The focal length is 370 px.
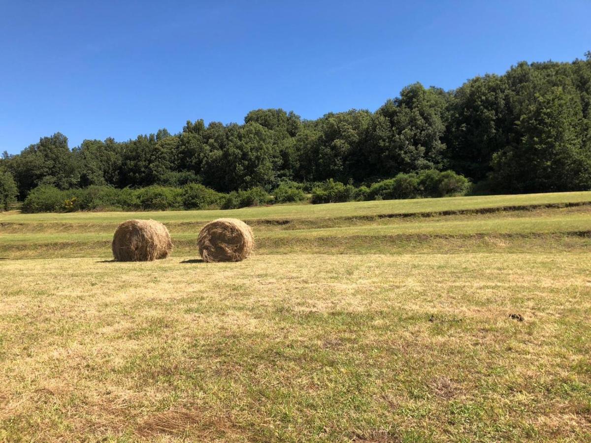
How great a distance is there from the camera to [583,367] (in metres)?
4.05

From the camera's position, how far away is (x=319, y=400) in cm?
357

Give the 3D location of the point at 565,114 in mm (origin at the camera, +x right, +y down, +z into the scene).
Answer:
(31720, -12601, 43250)

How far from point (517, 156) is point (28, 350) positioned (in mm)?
50112

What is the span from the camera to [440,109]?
66.9 m

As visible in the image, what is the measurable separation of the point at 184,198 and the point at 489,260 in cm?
4434

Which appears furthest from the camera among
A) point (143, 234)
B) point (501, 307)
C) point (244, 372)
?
point (143, 234)

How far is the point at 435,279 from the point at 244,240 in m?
7.72

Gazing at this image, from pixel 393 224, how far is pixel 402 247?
6199mm

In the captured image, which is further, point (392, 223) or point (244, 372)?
point (392, 223)

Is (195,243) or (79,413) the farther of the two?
(195,243)

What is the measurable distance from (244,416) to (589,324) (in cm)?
509

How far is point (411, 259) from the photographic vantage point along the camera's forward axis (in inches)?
488

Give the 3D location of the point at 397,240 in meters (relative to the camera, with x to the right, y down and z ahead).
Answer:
(4.54, 0.85, 16.41)

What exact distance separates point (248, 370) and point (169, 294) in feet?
14.4

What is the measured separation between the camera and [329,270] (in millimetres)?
10641

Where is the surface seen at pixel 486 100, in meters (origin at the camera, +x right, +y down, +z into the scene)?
(31.87, -20.28, 61.41)

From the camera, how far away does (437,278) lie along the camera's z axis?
8781 millimetres

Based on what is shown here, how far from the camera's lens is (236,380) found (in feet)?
13.1

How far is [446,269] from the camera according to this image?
392 inches

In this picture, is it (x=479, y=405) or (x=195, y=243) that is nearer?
(x=479, y=405)

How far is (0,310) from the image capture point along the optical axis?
22.7 feet

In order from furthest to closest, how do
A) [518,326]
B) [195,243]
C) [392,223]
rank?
[392,223], [195,243], [518,326]
